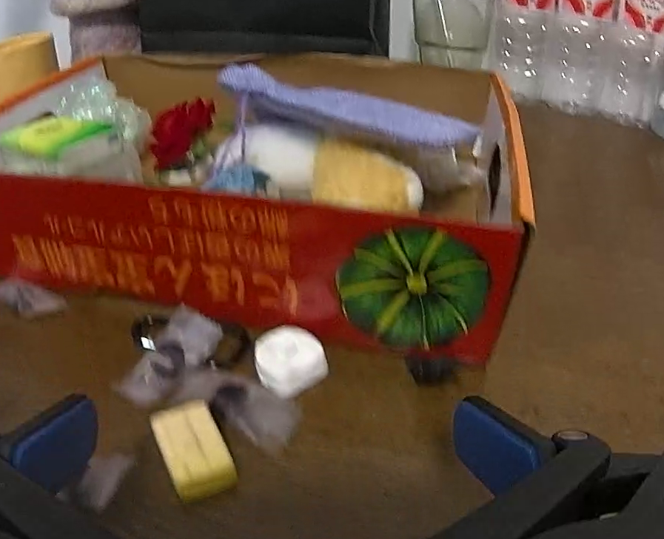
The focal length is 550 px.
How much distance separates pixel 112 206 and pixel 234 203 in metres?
0.06

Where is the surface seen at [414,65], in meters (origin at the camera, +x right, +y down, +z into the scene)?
(0.061, -0.146, 0.375)

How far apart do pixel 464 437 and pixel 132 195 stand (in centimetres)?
15.9

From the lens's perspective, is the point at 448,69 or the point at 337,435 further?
the point at 448,69

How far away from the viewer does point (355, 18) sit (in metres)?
0.47

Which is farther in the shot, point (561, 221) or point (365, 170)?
point (561, 221)

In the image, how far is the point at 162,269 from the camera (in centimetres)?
23.5

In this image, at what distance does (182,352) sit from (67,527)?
0.16m

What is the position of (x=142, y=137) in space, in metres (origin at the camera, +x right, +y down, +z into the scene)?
(-0.137, -0.097, 0.377)

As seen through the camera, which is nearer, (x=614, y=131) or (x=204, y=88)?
(x=204, y=88)

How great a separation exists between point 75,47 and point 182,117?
1.137ft

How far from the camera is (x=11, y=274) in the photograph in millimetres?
267

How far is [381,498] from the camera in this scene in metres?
0.18

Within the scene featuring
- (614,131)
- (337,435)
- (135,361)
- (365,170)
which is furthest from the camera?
(614,131)

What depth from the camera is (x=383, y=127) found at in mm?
260

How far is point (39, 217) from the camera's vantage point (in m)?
0.23

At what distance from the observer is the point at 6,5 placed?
0.68 metres

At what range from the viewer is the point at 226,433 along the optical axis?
0.20m

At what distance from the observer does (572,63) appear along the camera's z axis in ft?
1.68

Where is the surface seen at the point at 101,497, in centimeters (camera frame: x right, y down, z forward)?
(-7.7, 7.8, 16.4)

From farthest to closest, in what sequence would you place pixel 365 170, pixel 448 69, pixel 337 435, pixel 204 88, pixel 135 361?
pixel 204 88 > pixel 448 69 > pixel 365 170 > pixel 135 361 > pixel 337 435

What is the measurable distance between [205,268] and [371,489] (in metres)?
0.11

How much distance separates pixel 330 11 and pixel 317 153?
0.839 ft
